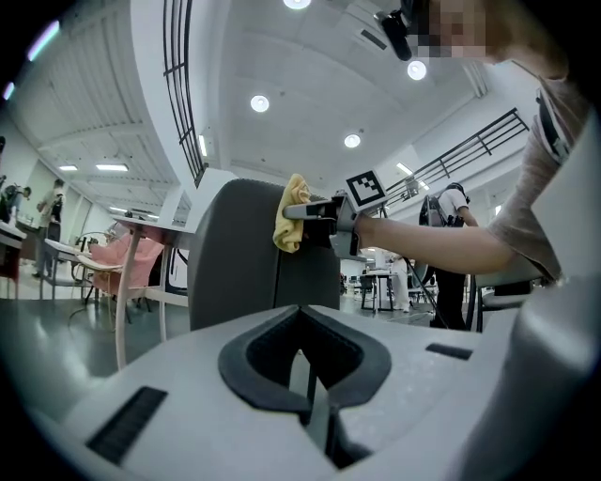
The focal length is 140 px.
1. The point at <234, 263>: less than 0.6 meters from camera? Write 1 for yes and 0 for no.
1
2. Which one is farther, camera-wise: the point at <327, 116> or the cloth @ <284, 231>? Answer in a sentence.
Looking at the point at <327, 116> and the cloth @ <284, 231>, the one further back is the point at <327, 116>.
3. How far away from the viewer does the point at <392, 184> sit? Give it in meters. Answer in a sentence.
The depth of the point at <392, 184> is 6.330 meters.
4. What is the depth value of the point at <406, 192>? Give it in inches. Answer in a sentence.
Seen from the camera, the point at <406, 192> lies at a depth of 153.4 inches.
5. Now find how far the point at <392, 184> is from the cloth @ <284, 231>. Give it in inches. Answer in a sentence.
A straight line from the cloth @ <284, 231> to the point at <392, 184> would be 323.4 inches long.
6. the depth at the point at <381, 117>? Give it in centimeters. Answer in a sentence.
In camera coordinates, the point at <381, 117> has a depth of 351.0 centimeters.
